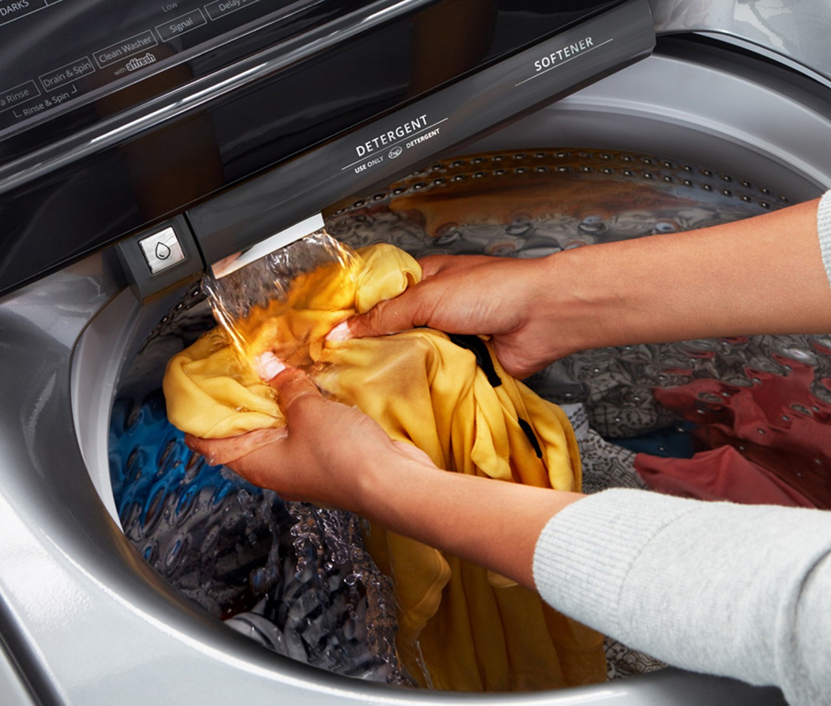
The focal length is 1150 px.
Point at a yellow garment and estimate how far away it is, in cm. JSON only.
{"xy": [439, 424], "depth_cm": 76.2}
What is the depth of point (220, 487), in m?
0.791
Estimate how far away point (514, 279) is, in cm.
76.7
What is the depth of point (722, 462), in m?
0.856
